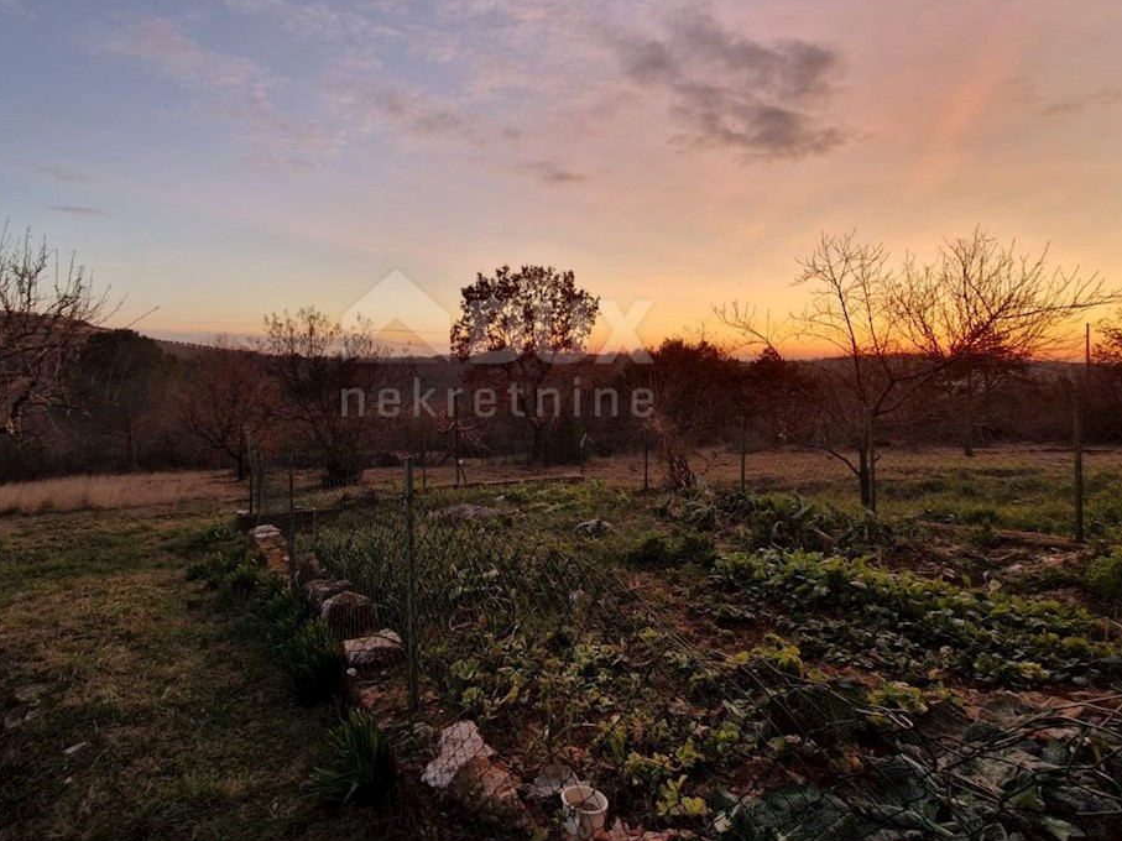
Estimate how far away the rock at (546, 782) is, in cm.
276.6
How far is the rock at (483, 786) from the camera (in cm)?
275.6
